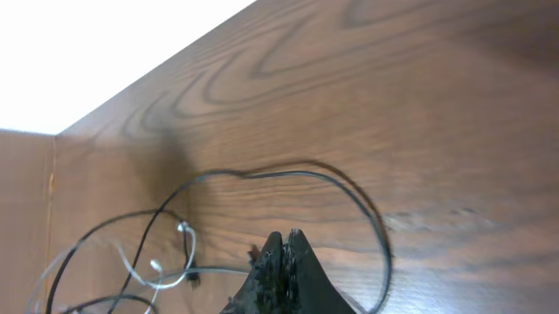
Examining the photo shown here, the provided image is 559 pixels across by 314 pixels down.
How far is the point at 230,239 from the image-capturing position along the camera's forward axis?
0.39 m

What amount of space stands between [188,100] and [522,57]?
1.399 feet

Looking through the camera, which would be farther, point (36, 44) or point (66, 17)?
point (36, 44)

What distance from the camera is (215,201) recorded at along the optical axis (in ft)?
1.35

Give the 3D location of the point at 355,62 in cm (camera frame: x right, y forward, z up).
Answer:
(8.2, 29.3, 9.7)

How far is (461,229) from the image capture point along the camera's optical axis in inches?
8.84

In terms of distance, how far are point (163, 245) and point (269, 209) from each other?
247mm

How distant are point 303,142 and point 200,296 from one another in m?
0.28

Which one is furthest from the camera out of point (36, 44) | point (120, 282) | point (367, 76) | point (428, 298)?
point (120, 282)

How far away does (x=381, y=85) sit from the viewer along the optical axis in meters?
0.28

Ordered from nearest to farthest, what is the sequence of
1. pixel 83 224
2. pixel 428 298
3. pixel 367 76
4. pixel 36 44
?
pixel 428 298 < pixel 367 76 < pixel 36 44 < pixel 83 224

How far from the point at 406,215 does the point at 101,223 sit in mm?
671

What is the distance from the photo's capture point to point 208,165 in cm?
42.9

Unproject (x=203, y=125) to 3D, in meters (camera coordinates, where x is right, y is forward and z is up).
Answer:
(-0.114, 0.443, 0.048)

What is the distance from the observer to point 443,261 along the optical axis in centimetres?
23.0

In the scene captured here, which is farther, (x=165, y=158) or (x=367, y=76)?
(x=165, y=158)

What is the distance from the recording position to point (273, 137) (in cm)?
35.3

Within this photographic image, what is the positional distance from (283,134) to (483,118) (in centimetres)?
19.8

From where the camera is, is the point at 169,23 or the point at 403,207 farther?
the point at 169,23

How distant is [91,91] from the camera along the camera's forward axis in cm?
63.2

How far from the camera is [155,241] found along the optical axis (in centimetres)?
50.4

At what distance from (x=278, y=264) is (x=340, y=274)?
24.2cm

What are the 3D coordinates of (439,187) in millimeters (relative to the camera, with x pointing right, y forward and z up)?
(137, 237, -27)
